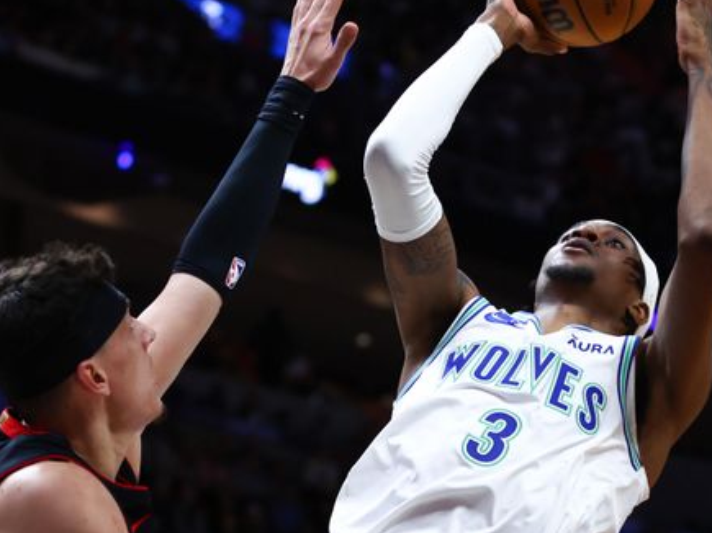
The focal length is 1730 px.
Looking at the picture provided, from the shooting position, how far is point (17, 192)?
19.2 meters

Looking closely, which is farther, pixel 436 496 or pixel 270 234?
pixel 270 234

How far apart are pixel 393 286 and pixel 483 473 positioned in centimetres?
70

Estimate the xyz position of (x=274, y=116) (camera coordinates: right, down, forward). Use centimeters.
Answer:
(-18, -33, 379)

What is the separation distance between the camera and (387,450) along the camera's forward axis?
13.2 feet

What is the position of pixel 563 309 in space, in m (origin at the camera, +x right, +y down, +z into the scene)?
(0.54, 0.11, 4.48)

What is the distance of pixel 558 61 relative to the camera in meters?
22.2

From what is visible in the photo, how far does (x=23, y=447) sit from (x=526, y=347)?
1599 mm

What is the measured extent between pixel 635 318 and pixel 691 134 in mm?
617

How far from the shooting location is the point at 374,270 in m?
21.0

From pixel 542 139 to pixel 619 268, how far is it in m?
16.2

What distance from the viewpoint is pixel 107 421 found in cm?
309

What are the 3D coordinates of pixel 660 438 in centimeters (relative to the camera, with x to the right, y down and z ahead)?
(74, 42, 416)

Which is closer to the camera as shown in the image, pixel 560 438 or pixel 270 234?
pixel 560 438

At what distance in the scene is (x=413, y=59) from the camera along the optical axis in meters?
20.4

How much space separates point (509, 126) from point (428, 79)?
52.7 feet

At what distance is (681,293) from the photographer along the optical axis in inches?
158

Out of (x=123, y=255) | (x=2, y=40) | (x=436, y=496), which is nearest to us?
(x=436, y=496)

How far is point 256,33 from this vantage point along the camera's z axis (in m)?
18.9

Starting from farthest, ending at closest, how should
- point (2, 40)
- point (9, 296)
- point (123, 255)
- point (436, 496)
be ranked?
point (123, 255), point (2, 40), point (436, 496), point (9, 296)

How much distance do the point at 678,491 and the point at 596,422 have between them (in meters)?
16.3

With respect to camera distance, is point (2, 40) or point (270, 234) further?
point (270, 234)

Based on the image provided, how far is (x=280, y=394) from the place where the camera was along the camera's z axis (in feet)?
60.0
